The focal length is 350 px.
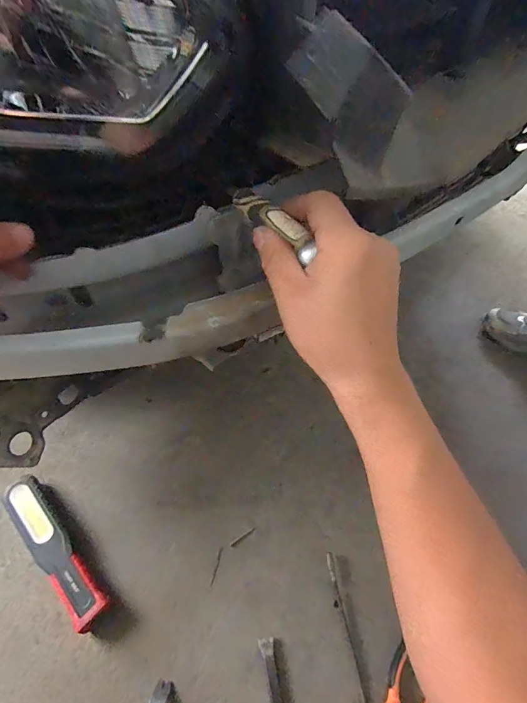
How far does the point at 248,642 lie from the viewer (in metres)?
0.536

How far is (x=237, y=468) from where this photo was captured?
2.299ft

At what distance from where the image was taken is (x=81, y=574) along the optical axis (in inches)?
22.48

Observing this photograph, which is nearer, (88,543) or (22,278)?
(22,278)

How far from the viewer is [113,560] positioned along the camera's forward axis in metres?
0.595

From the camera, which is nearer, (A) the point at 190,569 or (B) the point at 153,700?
(B) the point at 153,700

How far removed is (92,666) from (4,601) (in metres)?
0.186

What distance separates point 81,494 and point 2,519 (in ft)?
0.472

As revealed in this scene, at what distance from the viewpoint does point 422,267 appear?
107.7 centimetres

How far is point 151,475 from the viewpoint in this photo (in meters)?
0.691

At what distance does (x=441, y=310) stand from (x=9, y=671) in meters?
1.111

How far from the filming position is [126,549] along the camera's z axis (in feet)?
1.995

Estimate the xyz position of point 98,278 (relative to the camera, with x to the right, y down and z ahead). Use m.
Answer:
(-0.138, -0.061, 0.296)

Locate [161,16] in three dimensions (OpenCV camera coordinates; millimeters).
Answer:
(-70, -231, 244)

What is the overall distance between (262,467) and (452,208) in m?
0.540

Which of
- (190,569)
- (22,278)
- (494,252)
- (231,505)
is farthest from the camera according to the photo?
(494,252)

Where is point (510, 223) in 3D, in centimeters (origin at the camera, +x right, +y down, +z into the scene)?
(85.8, -44.3, 122.7)

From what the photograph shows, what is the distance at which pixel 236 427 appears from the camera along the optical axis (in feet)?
2.436

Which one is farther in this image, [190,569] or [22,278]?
[190,569]

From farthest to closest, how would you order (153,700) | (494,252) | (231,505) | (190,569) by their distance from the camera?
(494,252)
(231,505)
(190,569)
(153,700)

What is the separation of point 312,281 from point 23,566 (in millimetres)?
720

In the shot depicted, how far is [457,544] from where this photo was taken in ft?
0.623

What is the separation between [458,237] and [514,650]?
4.129 ft
